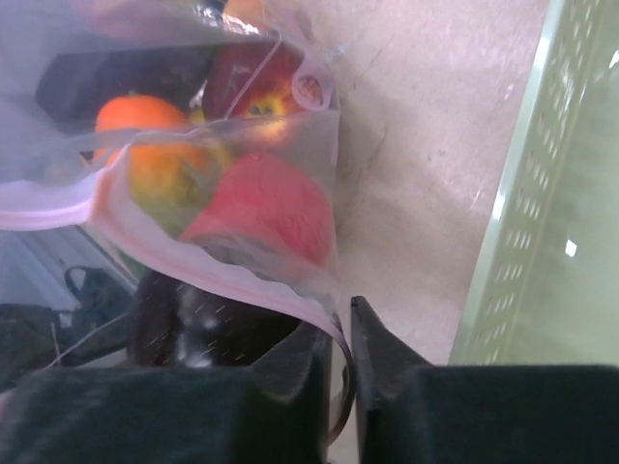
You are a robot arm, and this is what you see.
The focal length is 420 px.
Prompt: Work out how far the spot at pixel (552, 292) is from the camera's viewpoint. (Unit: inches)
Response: Roughly 8.1 inches from the viewpoint.

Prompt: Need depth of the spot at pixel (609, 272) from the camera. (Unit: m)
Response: I'd say 0.193 meters.

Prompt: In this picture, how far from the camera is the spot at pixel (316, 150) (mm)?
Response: I'd say 222 millimeters.

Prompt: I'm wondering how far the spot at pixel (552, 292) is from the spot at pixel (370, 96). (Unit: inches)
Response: The distance is about 6.4 inches.

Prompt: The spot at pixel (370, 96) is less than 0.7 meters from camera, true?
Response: yes

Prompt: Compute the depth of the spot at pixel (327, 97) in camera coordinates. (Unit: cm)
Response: Roughly 22.1 centimeters from the viewpoint.

